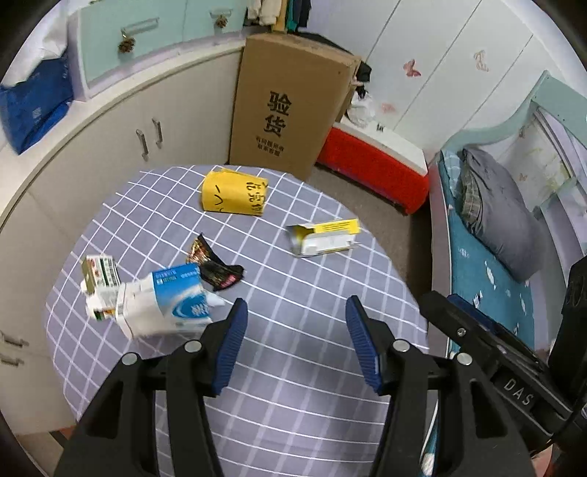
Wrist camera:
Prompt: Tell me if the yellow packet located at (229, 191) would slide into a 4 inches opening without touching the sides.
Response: yes

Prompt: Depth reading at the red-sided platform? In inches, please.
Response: 50.7 inches

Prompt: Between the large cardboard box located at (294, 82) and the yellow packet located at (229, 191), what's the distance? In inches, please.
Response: 27.8 inches

